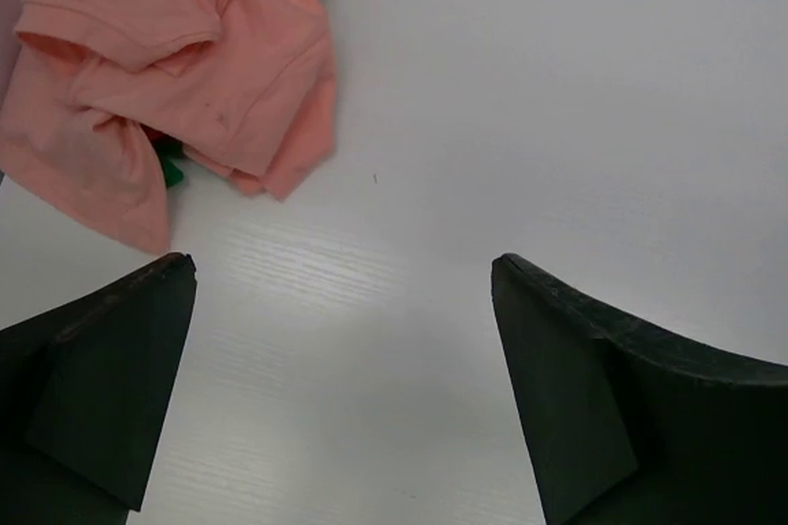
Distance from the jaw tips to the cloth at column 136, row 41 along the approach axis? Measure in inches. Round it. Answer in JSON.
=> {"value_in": 8}
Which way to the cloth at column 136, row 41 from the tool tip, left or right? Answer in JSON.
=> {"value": "left"}
